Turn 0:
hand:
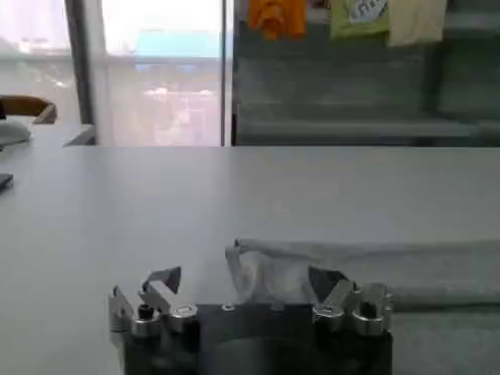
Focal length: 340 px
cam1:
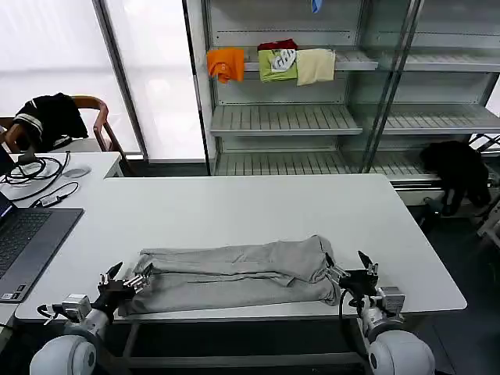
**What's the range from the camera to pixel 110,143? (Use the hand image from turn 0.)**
Roughly 1.7m

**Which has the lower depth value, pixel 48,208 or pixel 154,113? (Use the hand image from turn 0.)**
Pixel 48,208

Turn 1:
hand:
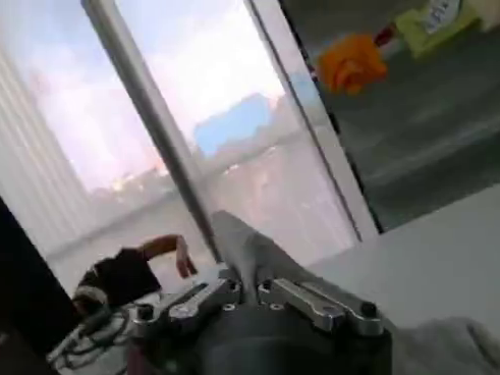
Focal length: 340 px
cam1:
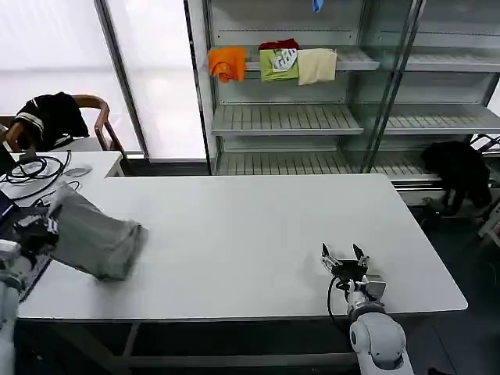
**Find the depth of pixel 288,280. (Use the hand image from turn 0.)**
Roughly 0.3m

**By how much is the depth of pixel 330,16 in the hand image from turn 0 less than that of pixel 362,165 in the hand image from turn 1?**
0.2m

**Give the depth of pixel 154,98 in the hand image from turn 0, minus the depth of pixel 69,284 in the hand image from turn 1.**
-0.3m

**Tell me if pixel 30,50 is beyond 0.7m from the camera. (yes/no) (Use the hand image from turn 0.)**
Yes

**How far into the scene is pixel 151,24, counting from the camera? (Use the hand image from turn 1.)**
Roughly 1.6m

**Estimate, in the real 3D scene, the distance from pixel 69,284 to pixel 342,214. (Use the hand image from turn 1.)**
Roughly 1.6m

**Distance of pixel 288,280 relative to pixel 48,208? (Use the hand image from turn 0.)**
Roughly 0.3m

